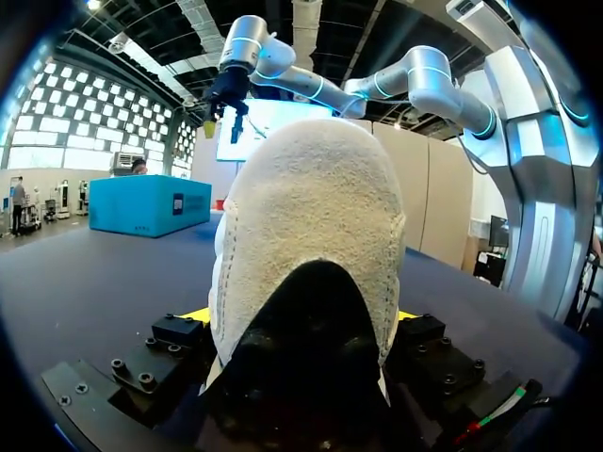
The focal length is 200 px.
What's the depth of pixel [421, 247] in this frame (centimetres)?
Pixel [421, 247] sits about 220.0 cm away.
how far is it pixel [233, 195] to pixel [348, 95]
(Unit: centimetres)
About 75.2 cm.
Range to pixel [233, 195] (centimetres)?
Pixel [233, 195] sits about 6.3 cm away.
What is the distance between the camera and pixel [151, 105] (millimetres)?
About 3702 mm from the camera.
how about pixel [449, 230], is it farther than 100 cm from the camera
Yes
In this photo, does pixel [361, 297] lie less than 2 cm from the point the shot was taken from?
No
